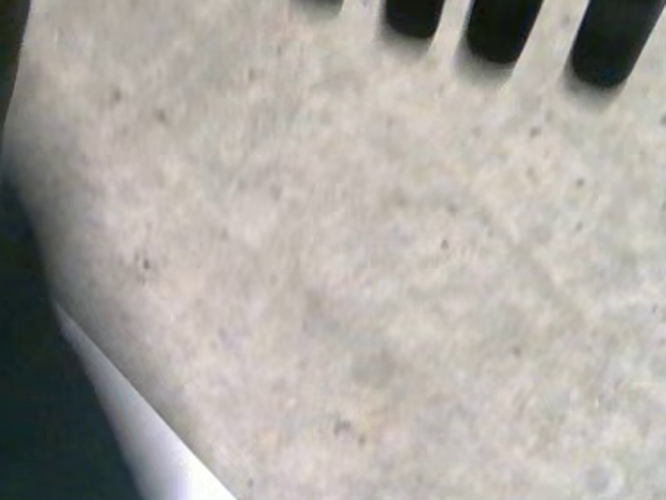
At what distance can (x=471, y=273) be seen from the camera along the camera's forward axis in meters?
0.540

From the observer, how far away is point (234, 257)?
21.69 inches

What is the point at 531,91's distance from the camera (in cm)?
52.3

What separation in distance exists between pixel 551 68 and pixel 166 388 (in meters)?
0.388

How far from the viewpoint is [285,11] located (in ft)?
1.735

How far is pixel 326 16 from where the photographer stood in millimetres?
527

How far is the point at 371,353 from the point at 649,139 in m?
0.261

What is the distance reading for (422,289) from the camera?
54.4 cm

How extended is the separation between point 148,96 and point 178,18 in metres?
0.065

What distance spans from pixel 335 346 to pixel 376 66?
0.217 metres

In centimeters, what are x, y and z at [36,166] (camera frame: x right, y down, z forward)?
(-23.9, -6.7, 55.4)

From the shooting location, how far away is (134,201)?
55.2 cm

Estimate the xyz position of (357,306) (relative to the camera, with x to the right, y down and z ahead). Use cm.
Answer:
(1.8, 4.4, 54.9)

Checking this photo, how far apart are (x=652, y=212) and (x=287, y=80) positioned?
0.952 ft

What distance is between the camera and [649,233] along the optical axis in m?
0.529

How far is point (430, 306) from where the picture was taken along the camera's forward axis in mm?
545

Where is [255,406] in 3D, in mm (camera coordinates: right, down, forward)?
(-62, 125, 562)

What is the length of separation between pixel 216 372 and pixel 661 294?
1.137ft
